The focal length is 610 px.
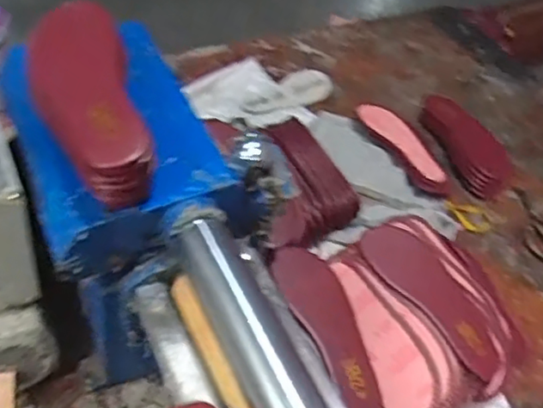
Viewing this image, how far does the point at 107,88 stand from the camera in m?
0.527

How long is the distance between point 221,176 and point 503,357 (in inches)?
17.12

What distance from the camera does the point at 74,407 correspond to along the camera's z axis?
2.459 ft

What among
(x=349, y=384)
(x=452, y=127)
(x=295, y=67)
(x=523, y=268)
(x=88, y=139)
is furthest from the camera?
(x=295, y=67)

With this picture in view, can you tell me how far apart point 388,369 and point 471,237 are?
0.399m

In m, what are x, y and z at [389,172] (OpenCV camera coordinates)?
(0.209, -0.056, 1.112)

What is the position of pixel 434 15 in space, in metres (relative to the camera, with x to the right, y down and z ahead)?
(0.416, -0.484, 1.612)

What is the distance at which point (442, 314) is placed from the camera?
776mm

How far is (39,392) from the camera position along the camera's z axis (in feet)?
2.481

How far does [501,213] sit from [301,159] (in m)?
0.377

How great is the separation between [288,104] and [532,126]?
0.519 metres

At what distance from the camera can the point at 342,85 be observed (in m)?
1.350

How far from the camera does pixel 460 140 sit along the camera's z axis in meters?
1.217

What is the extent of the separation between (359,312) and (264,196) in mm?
250

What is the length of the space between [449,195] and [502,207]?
0.099 metres

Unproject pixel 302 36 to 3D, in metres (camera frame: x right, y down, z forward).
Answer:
(0.071, -0.388, 1.426)

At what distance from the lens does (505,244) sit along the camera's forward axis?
1.068 metres

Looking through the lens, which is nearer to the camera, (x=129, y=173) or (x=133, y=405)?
(x=129, y=173)

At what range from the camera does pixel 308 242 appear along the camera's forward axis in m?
0.976

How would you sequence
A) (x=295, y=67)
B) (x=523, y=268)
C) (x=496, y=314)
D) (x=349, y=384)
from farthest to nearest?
(x=295, y=67) > (x=523, y=268) > (x=496, y=314) > (x=349, y=384)

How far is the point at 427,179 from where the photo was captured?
1.107m

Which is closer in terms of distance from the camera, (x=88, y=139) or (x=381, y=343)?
(x=88, y=139)

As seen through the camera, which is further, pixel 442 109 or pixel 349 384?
pixel 442 109
